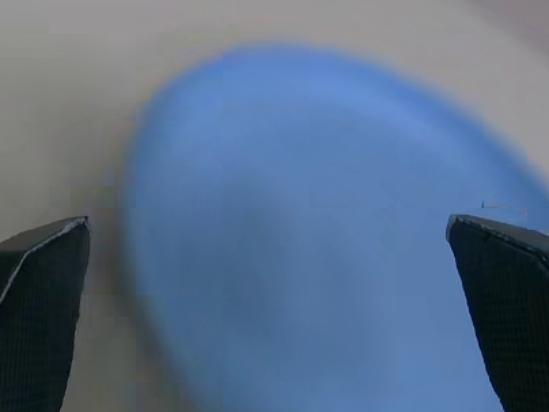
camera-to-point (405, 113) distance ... 26.2 cm
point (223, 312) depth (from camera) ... 15.6 cm
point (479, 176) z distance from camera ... 25.8 cm
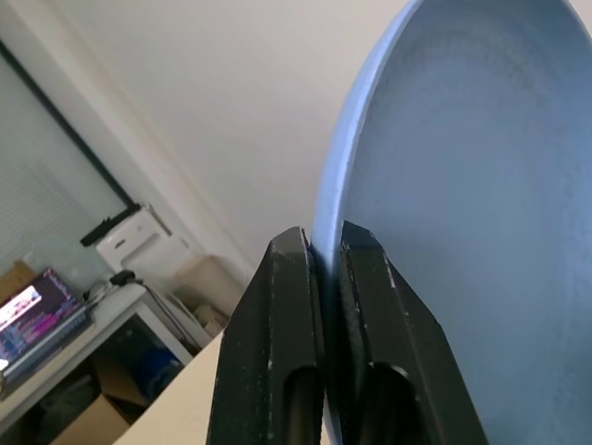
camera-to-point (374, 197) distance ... 11.5 cm
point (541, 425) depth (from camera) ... 15.7 cm
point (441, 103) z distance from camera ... 13.6 cm
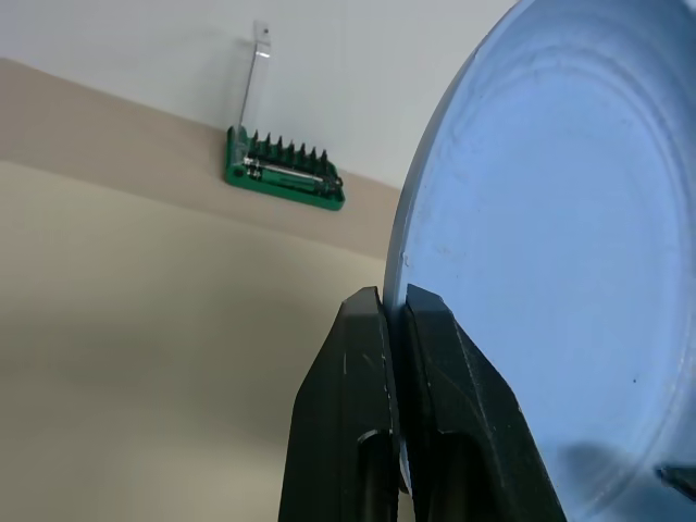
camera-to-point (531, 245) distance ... 13.5 cm
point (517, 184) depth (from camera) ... 13.0 cm
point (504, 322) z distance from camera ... 13.0 cm
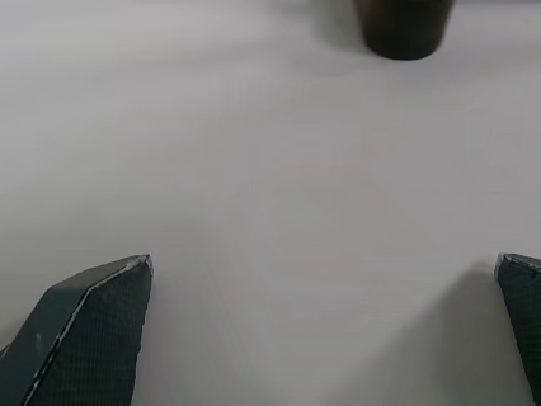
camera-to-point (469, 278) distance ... 10.3 cm
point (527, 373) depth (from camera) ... 8.9 cm
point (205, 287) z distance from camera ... 10.2 cm
